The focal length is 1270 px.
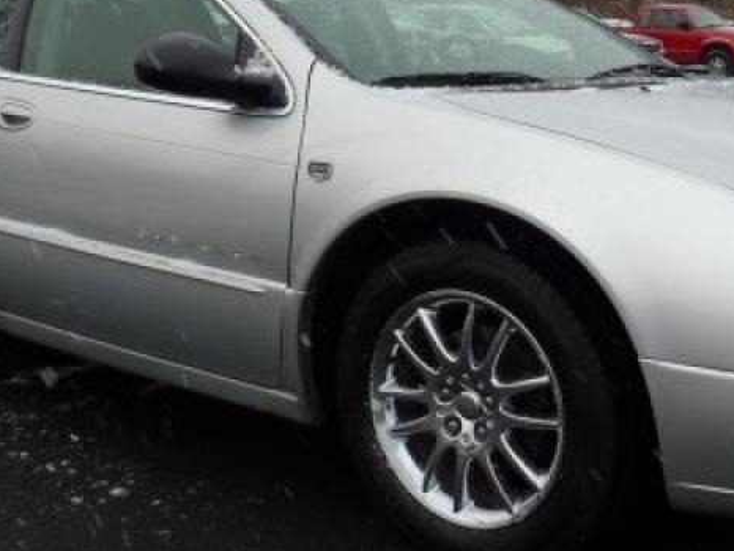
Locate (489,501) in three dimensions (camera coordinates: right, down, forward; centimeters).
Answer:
(26, 47, 270)

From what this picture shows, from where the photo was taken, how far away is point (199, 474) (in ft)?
10.6

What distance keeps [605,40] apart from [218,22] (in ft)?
4.15

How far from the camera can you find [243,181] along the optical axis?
9.62 ft

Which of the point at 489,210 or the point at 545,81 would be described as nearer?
the point at 489,210

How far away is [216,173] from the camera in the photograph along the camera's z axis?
2982 millimetres

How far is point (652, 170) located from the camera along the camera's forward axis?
2.43 metres

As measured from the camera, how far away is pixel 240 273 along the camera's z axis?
294 centimetres

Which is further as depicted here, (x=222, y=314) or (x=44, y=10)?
(x=44, y=10)

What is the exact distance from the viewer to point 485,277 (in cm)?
257

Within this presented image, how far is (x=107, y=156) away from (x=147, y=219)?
22 cm

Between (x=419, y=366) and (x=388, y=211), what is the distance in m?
0.34

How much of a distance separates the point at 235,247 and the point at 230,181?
0.51 ft

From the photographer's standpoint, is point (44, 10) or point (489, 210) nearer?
point (489, 210)

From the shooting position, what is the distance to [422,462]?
2811 mm

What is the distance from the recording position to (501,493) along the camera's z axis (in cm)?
264

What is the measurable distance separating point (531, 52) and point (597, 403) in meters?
1.32

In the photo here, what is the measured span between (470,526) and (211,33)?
1381 millimetres

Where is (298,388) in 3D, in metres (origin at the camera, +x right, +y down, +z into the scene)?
(-0.15, 0.25, 2.93)

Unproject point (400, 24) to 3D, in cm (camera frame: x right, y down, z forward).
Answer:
(9, -67, 335)

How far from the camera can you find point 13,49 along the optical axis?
11.7ft
